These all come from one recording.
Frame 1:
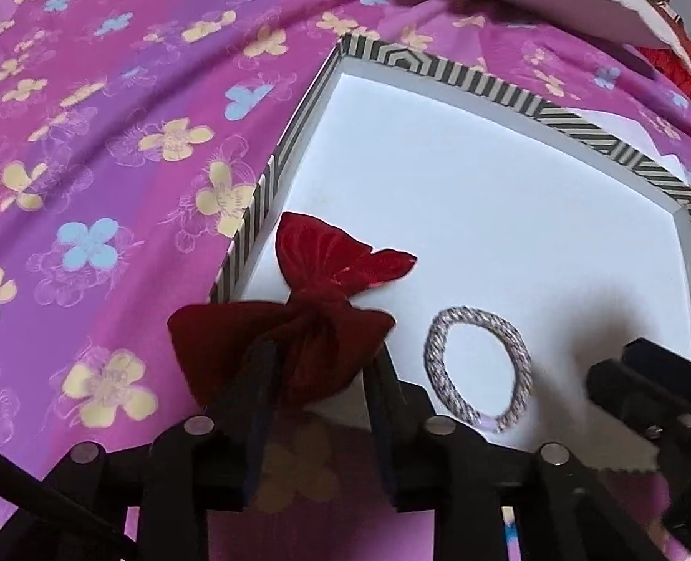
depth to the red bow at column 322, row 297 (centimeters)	14.2
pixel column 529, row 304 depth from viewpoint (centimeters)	19.4
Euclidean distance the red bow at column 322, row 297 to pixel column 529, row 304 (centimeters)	12.2
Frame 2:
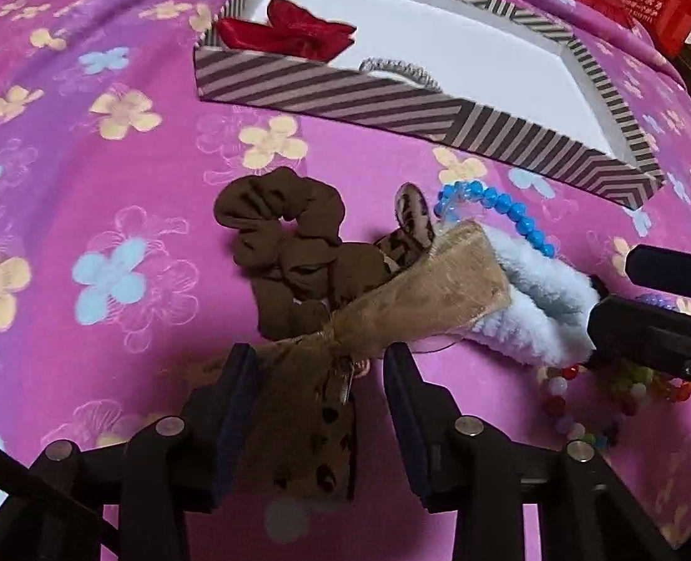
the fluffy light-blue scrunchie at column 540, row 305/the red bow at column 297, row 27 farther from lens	red bow
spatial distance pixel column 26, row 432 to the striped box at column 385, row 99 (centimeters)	23.2
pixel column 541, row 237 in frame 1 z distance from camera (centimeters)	21.4
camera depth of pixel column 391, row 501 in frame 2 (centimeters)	12.8
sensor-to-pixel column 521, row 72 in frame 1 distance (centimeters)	29.7
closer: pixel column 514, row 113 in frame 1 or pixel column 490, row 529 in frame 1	pixel column 490, row 529 in frame 1
